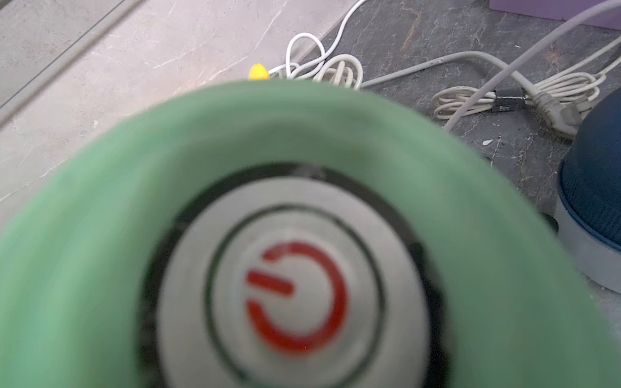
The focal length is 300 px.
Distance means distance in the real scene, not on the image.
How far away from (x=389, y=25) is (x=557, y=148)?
302 millimetres

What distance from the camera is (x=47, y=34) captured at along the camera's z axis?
335 millimetres

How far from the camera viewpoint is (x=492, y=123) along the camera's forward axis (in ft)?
1.052

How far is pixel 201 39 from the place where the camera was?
454mm

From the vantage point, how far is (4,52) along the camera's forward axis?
31.5cm

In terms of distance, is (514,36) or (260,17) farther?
(260,17)

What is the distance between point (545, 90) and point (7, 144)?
0.611 metres

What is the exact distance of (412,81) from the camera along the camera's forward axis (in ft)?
1.298

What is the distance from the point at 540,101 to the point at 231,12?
1.396ft

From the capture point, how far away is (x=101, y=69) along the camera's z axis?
38.5cm

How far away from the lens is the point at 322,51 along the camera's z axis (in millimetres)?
508

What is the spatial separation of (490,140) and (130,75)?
0.463m

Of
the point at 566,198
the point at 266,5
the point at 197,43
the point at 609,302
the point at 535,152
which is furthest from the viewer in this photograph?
the point at 266,5

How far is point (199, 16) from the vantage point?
1.444ft

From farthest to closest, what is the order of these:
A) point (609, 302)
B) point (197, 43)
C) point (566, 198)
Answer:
point (197, 43), point (609, 302), point (566, 198)

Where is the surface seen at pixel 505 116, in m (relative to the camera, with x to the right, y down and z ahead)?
(0.191, -0.073, 0.321)

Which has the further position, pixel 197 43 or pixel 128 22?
pixel 197 43

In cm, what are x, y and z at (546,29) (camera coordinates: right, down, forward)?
(25.7, -17.0, 35.7)

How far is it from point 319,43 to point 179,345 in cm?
53.0

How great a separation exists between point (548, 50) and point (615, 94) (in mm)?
219

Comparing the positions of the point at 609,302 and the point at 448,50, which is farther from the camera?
the point at 448,50

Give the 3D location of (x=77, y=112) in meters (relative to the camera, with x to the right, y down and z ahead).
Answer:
(-0.329, -0.108, 0.387)

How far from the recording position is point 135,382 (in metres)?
0.059
